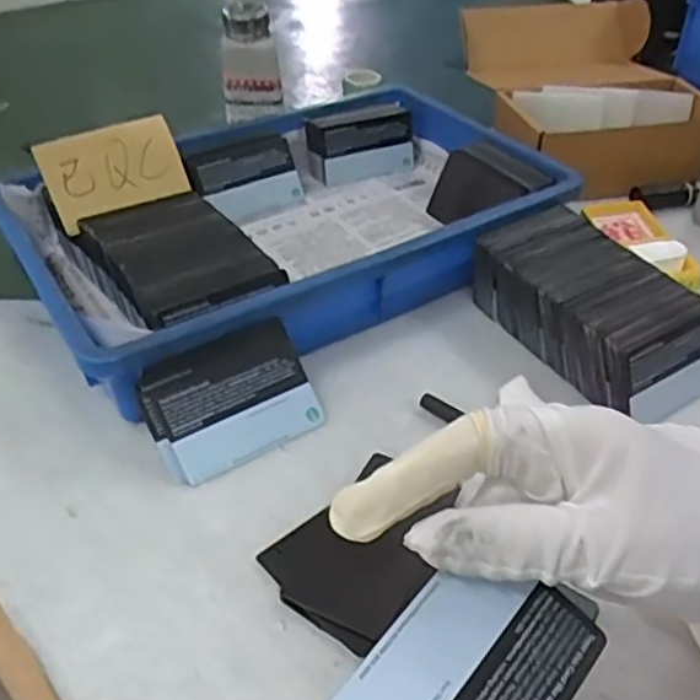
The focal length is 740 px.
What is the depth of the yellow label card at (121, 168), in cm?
52.0
